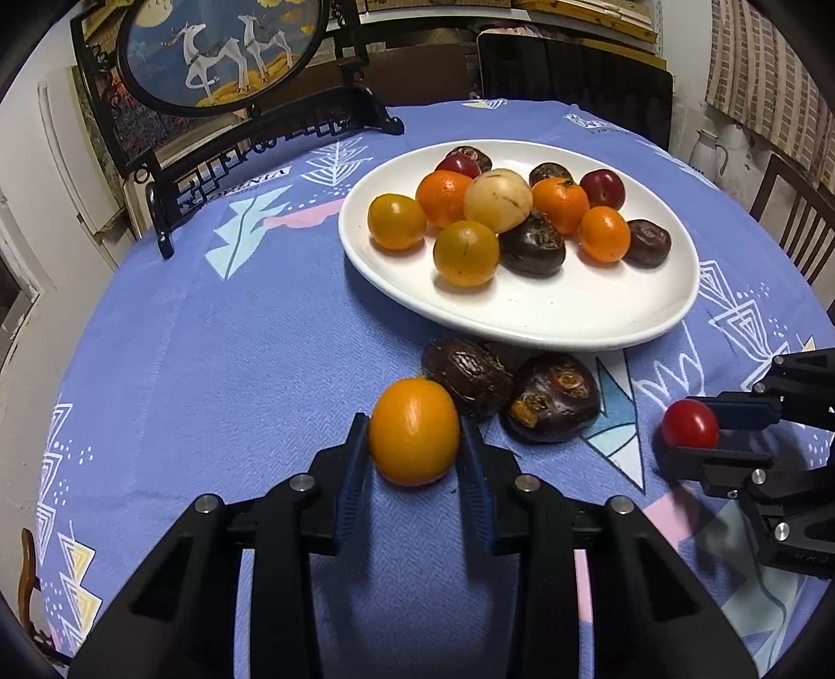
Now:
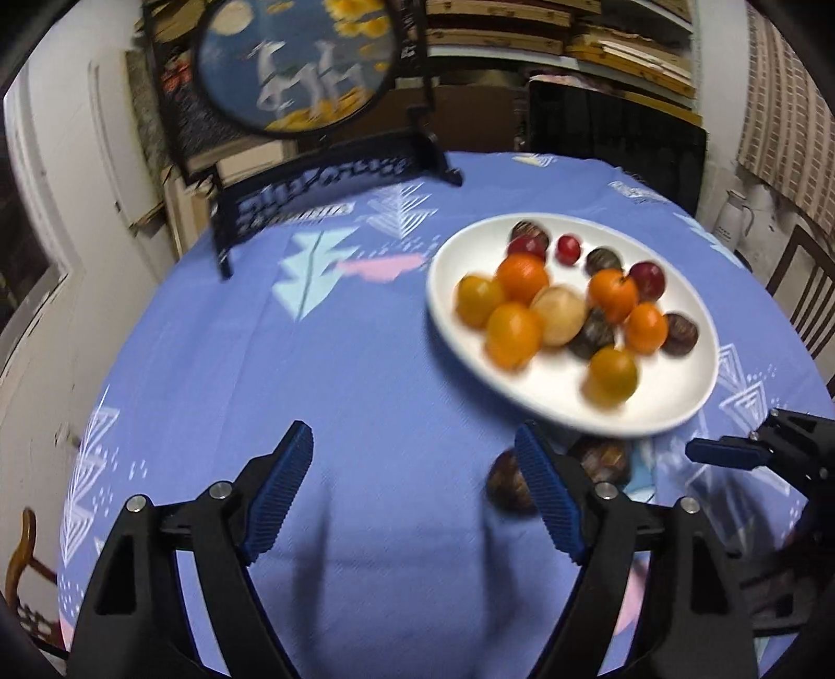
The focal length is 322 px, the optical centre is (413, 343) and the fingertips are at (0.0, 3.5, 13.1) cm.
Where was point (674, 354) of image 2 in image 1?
[644, 264]
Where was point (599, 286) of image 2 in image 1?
[541, 195]
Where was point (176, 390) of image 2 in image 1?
[115, 371]
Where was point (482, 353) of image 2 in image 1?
[403, 277]
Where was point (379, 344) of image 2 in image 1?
[298, 287]
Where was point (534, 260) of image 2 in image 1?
[460, 173]
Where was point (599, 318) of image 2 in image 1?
[541, 223]
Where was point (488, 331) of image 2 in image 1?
[409, 254]
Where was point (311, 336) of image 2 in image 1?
[236, 292]
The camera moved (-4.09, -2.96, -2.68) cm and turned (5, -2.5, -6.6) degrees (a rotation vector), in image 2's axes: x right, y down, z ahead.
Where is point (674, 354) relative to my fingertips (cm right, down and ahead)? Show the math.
Match in image 1: (644, 264)
Lens distortion: too large to triangulate
Depth by eye ~ 20.1 cm
Right of the camera ~ 21.6 cm
Down from the camera ~ 1.0 cm
Offset = (right, down, depth) - fingertips = (21.6, 1.0, 20.1) - (0.0, 3.5, 13.1) = (21.6, -2.5, 7.0) cm
If I closed now, would that point be between the fingertips? no
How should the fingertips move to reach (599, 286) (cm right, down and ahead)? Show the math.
Match in image 1: (541, 195)
Lens distortion: too large to triangulate
Depth by eye ~ 22.0 cm
Right of the camera ~ 14.6 cm
Down from the camera ~ -4.5 cm
Offset = (right, down, depth) - fingertips = (14.6, -4.5, 22.0) - (0.0, 3.5, 13.1) = (14.6, -8.0, 8.9) cm
If I closed now, would that point be between the fingertips? no
